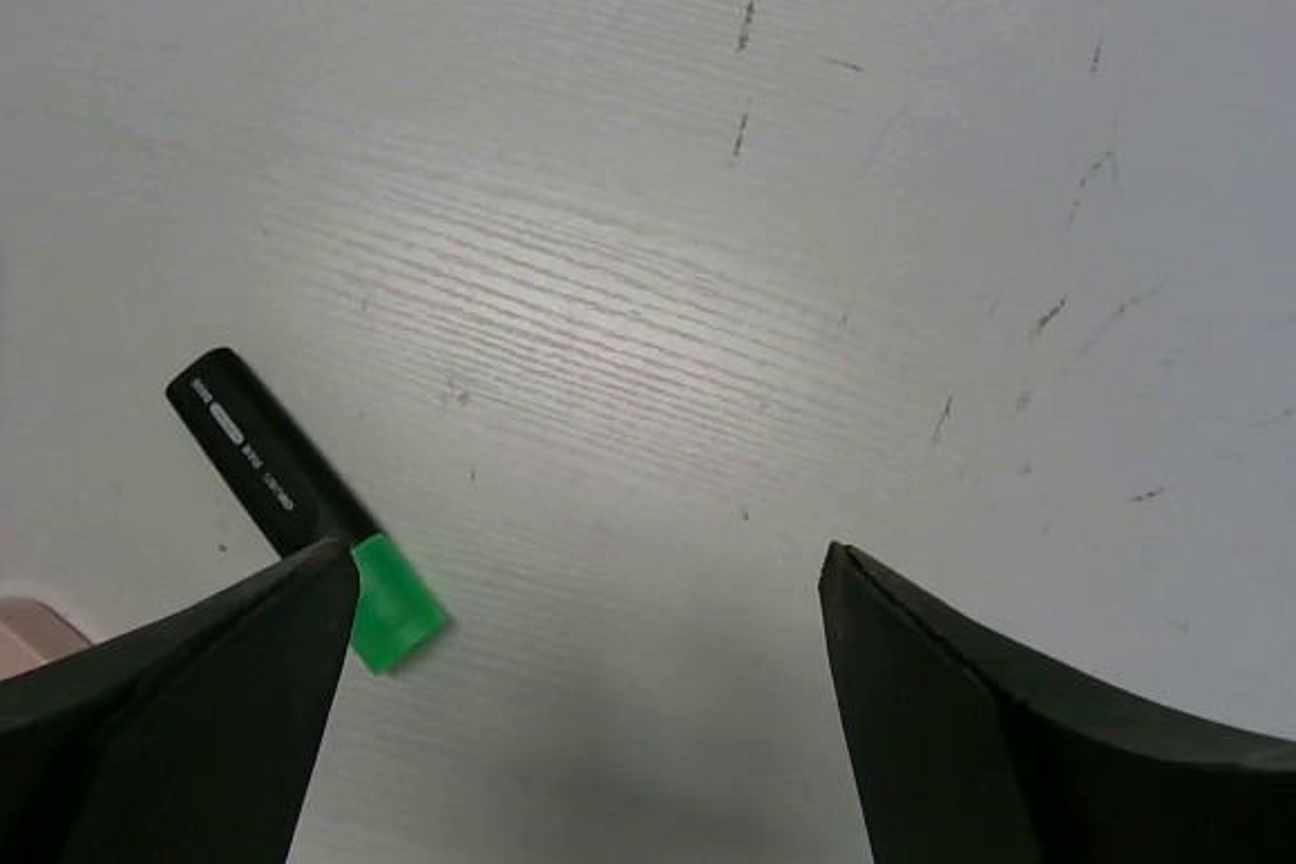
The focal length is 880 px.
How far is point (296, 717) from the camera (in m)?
0.125
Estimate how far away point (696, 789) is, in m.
0.257
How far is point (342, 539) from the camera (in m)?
0.247
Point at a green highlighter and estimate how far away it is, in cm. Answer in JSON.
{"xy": [253, 443], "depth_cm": 25.0}
